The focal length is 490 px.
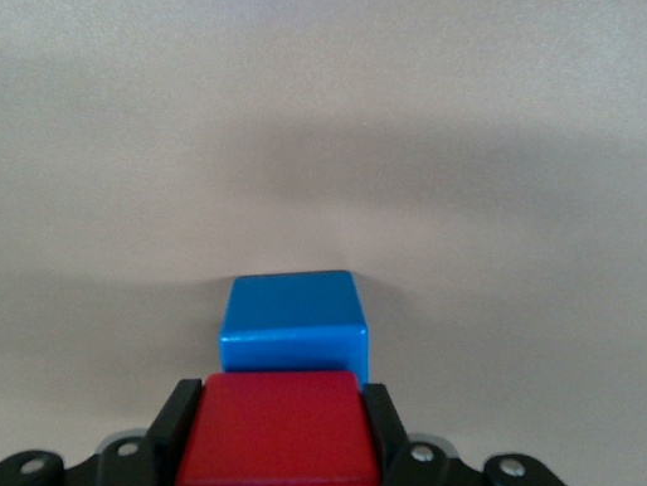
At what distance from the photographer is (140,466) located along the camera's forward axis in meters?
0.110

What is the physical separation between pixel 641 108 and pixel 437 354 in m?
0.129

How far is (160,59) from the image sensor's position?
0.563 feet

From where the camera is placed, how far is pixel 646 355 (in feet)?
0.739

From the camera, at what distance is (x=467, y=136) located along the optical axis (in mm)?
187

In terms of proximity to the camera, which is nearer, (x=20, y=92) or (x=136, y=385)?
(x=20, y=92)

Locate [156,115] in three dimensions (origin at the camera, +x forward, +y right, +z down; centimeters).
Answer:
(17.8, -6.2, -4.7)

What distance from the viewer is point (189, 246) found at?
195 mm

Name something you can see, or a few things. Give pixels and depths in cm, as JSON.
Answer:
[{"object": "red block", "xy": [273, 443], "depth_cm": 12.8}, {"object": "blue cube", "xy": [293, 320], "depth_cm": 16.7}]

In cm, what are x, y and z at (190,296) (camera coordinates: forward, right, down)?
(20.2, -5.5, 2.2)

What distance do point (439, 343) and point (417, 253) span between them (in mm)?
44

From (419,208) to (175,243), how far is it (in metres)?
0.099

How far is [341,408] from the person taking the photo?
0.140 m

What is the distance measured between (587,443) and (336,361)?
0.518ft

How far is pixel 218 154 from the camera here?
0.184 meters

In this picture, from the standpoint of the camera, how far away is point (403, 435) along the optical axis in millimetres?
126

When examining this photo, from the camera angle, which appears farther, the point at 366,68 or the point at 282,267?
the point at 282,267

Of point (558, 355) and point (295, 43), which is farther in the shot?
point (558, 355)
